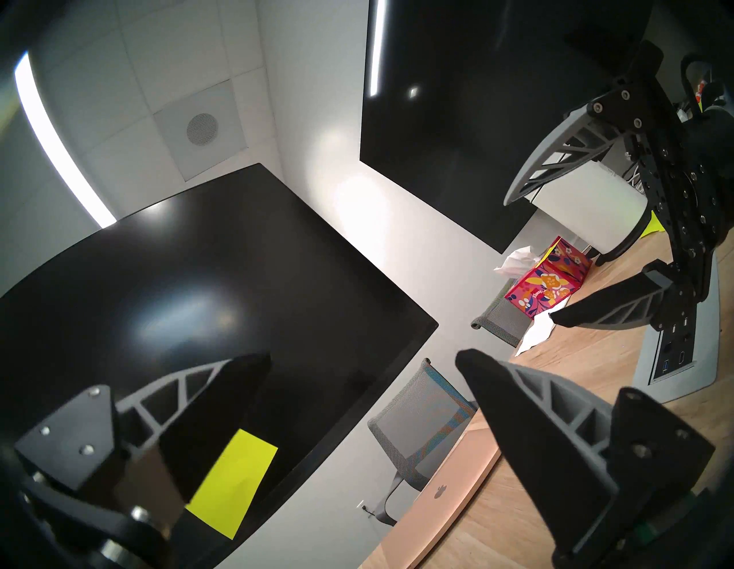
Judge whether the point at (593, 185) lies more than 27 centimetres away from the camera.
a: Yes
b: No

a

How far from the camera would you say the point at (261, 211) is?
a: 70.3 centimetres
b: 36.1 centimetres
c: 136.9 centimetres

b

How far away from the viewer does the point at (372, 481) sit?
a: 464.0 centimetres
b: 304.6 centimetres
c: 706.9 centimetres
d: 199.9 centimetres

d

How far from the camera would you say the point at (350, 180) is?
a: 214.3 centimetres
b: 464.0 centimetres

a

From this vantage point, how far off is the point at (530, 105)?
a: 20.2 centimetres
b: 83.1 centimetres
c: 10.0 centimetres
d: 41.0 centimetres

b

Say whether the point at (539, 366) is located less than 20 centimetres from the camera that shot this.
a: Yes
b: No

b

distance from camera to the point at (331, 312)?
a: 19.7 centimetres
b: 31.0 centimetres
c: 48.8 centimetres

b

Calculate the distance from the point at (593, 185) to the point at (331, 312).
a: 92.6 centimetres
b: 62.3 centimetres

b

